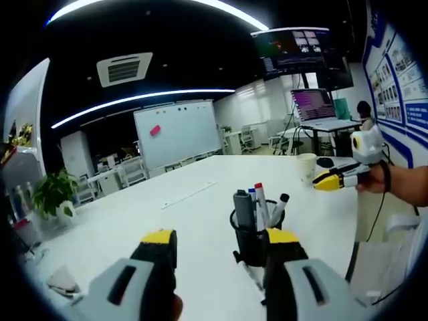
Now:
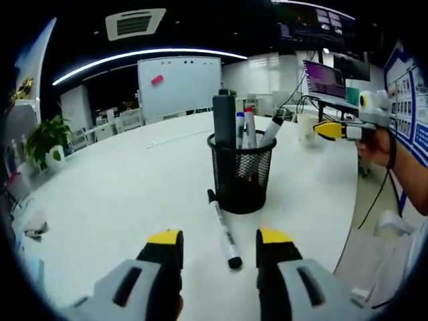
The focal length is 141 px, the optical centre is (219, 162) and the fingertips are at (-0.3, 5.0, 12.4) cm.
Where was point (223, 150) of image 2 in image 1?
[246, 233]
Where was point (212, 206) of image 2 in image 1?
[240, 265]
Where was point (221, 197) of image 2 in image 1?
[244, 254]
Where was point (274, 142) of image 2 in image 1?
[283, 213]
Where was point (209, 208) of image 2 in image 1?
[238, 267]
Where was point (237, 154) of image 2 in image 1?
[258, 234]
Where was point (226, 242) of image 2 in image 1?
[257, 290]
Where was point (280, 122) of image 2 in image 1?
[286, 199]
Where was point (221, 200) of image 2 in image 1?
[245, 257]
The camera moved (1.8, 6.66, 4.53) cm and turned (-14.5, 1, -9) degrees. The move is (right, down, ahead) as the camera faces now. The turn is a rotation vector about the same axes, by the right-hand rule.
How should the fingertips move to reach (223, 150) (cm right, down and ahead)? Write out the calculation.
In image 1: (246, 233)
Lens distortion: too large to triangulate
Depth ≈ 14.6 cm
Right of the camera = (x - centre x) · depth / focal length = (223 - 219) · 14.6 / 141 = 0.4 cm
Down from the camera = (y - centre y) · depth / focal length = (150 - 162) · 14.6 / 141 = -1.2 cm
Offset = (right, down, depth) - fingertips = (0.4, -1.2, 14.6) - (-0.3, 5.0, 12.4) = (0.7, -6.2, 2.2) cm
Between the fingers? no
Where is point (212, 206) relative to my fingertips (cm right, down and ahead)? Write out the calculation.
In image 1: (240, 265)
Lens distortion: too large to triangulate
Depth ≈ 18.6 cm
Right of the camera = (x - centre x) · depth / focal length = (212 - 219) · 18.6 / 141 = -0.9 cm
Down from the camera = (y - centre y) · depth / focal length = (206 - 162) · 18.6 / 141 = 5.8 cm
Offset = (right, down, depth) - fingertips = (-0.9, 5.8, 18.6) - (-0.3, 5.0, 12.4) = (-0.6, 0.8, 6.2) cm
Between the fingers? no
